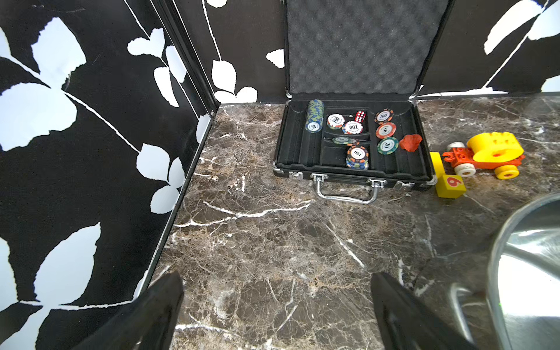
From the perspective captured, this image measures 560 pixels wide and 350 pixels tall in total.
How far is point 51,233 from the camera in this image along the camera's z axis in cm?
25.9

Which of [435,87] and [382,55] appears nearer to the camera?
[382,55]

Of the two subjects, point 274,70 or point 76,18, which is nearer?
point 76,18

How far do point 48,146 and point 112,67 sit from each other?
0.503 feet

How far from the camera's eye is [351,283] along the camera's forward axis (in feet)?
1.005

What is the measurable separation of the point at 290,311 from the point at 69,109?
419 millimetres

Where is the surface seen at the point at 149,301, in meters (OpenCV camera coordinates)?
(-0.048, 0.047, 0.075)

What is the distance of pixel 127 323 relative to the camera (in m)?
0.065

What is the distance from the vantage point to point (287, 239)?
0.357m

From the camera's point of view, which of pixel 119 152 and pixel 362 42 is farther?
pixel 362 42

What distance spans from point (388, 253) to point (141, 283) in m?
0.468

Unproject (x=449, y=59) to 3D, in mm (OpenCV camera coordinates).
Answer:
(399, -234, 446)

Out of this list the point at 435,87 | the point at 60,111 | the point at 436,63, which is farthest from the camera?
the point at 435,87

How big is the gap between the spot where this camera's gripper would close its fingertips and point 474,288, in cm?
18.4

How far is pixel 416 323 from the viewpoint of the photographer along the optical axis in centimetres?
6.5

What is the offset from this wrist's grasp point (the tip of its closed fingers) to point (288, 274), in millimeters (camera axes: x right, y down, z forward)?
(21, 113, 231)

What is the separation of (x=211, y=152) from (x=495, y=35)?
0.656m

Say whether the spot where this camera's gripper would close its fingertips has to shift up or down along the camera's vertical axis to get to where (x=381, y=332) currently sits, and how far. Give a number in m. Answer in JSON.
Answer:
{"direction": "down", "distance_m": 0.019}

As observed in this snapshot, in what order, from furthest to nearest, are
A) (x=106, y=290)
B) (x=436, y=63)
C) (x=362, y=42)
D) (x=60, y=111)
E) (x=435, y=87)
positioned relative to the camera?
(x=435, y=87) > (x=436, y=63) > (x=362, y=42) > (x=106, y=290) > (x=60, y=111)

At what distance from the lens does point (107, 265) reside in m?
0.331

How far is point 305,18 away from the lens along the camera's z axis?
0.392 m

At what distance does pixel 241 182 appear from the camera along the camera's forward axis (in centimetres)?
43.6

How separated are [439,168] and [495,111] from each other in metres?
0.228

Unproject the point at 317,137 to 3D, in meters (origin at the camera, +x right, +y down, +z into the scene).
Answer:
(0.096, -0.069, 0.444)

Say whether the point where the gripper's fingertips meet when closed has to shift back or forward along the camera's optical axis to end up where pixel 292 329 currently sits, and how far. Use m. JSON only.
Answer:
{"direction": "forward", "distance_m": 0.192}

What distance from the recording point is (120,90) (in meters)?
0.343

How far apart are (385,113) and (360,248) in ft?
0.953
